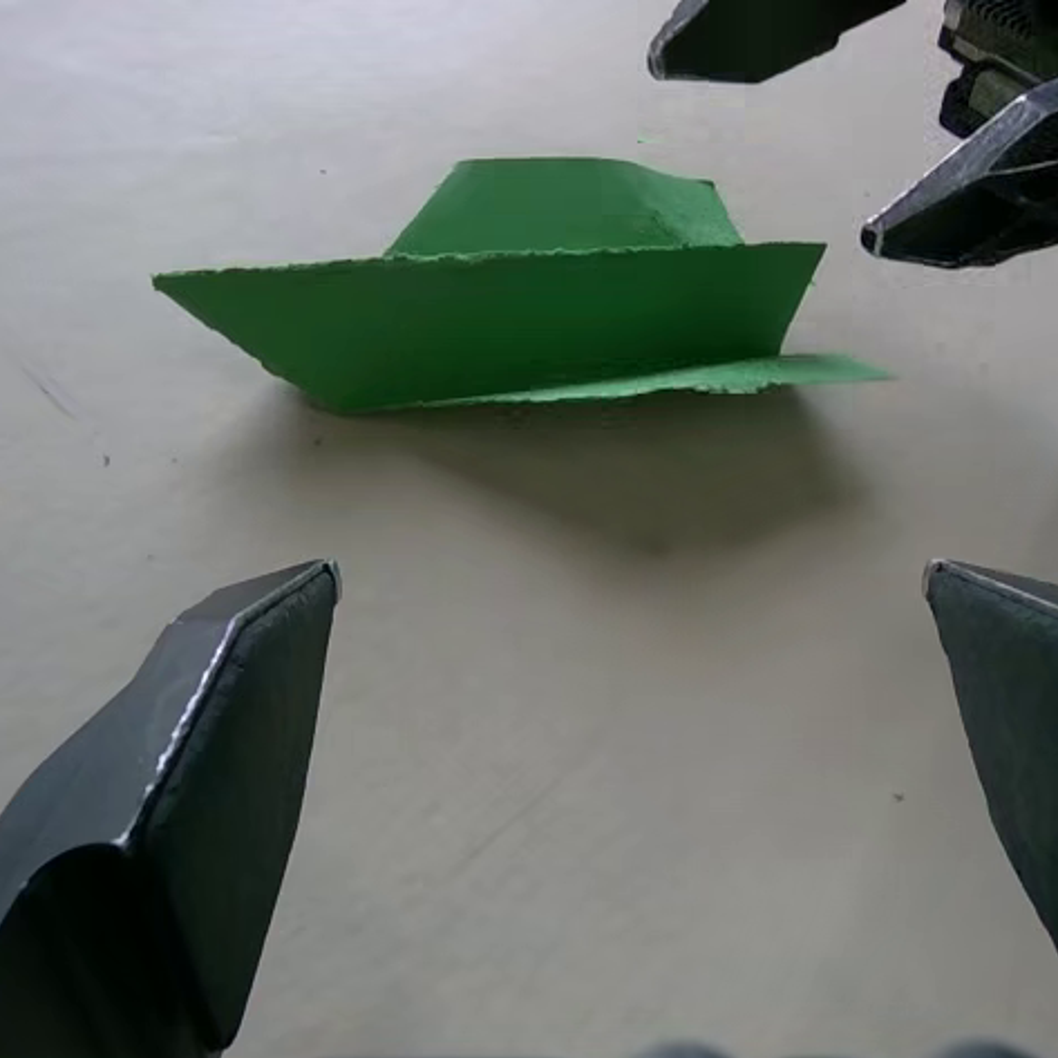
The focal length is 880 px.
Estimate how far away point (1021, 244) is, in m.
0.174
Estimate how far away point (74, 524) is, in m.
0.144
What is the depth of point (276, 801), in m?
0.079
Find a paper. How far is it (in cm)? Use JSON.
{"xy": [549, 280], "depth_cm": 16.5}
